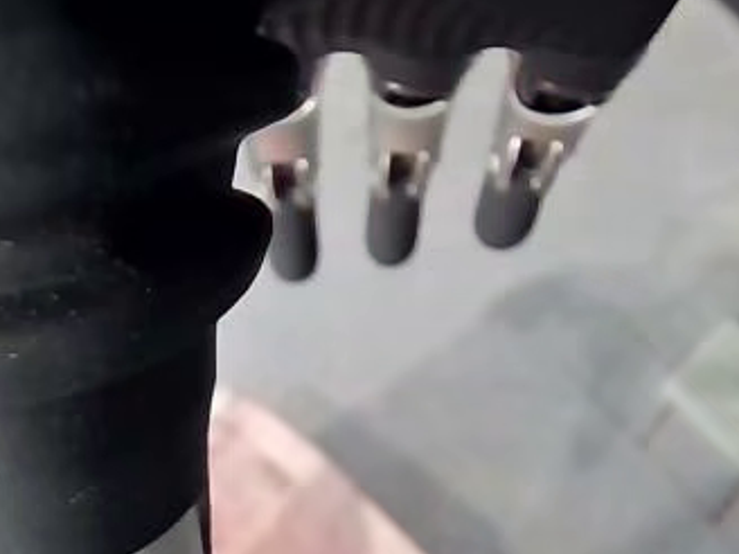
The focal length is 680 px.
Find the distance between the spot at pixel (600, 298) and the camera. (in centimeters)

44 centimeters

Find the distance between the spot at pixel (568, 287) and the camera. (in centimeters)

43 centimeters

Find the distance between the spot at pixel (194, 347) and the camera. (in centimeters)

7 centimeters

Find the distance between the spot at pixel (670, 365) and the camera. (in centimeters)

43 centimeters

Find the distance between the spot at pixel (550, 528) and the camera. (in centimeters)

35 centimeters

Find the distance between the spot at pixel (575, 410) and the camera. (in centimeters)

39 centimeters

